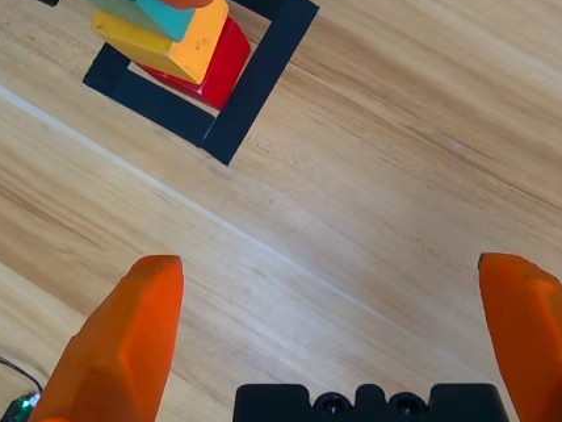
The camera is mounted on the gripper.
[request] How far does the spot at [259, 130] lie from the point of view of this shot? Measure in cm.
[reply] 29.4 centimetres.
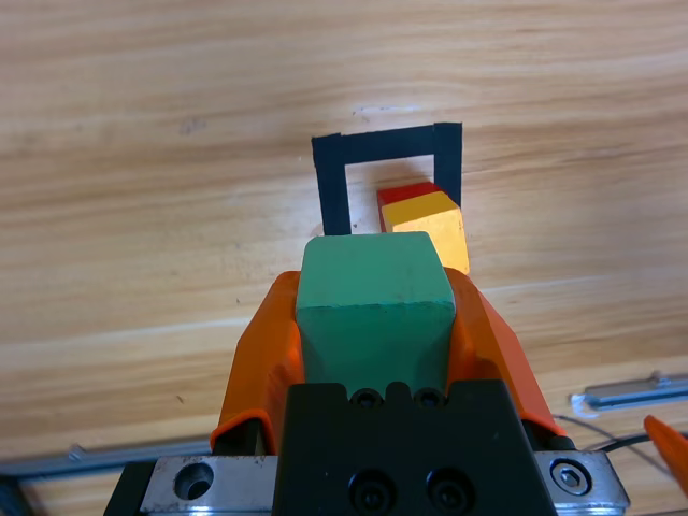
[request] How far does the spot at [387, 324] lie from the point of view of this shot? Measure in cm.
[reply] 11.2 centimetres.
